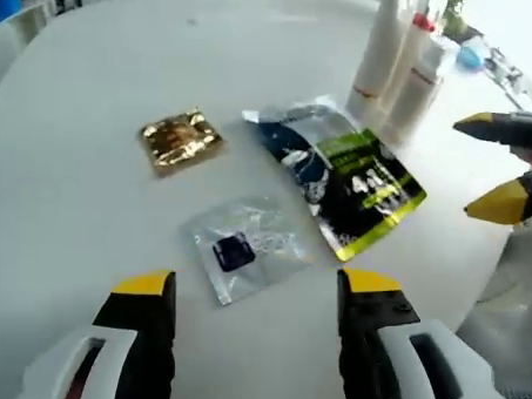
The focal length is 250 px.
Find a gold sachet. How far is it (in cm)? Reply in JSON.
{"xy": [181, 139], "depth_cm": 21.2}
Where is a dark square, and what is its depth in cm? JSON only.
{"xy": [241, 248], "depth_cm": 15.4}
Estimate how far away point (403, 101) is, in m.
0.203
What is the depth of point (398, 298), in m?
0.075
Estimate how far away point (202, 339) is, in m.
0.115
